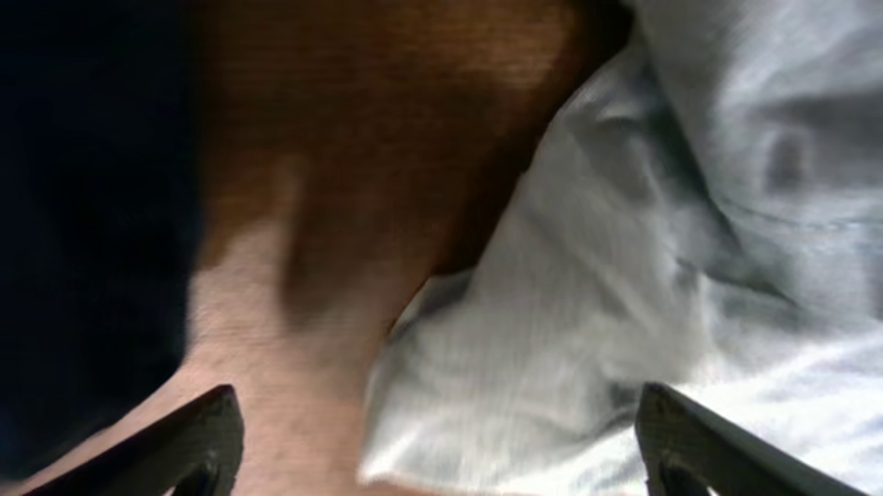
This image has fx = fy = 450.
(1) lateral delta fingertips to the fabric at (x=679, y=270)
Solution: right by 4.5 cm
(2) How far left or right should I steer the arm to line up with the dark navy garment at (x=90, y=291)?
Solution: left by 5.2 cm
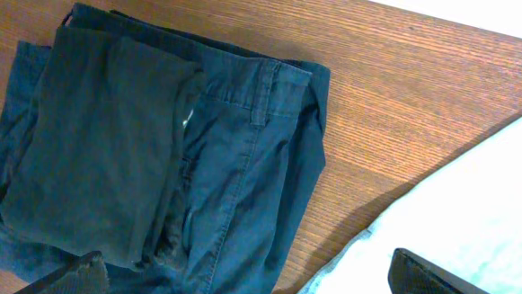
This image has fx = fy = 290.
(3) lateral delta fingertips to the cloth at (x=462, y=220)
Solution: right by 17.4 cm
